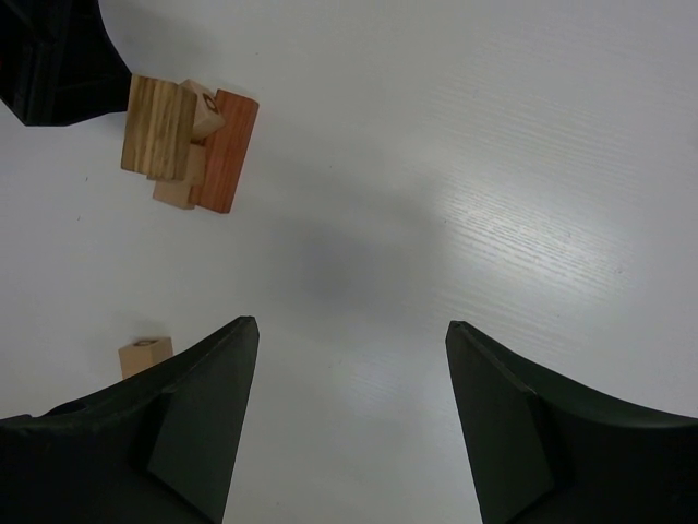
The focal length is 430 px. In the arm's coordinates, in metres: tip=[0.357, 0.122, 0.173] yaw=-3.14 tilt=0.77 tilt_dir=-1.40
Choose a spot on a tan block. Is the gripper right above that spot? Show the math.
Tan block: at (144, 354)
Going straight down, the gripper lands at: (389, 271)
Offset right in the image ≈ -0.193 m
Offset up in the image ≈ -0.066 m
Image right, in the arm's axes = (cos(yaw), sin(yaw)) = (cos(-3.14), sin(-3.14)) = (-1.000, -0.002)
Image up, in the arm's axes = (-sin(yaw), cos(yaw)) = (0.002, -1.000)
Move = offset right × image right + offset up × image up = -0.193 × (-1.000, -0.002) + (-0.066) × (0.002, -1.000) = (0.193, 0.066) m
New position = tip + move = (0.357, 0.122) + (0.193, 0.066) = (0.550, 0.188) m
Distance to move = √(0.193² + 0.066²) = 0.204 m
Lined up (within 0.02 m)? 0.204 ≥ 0.02, so no
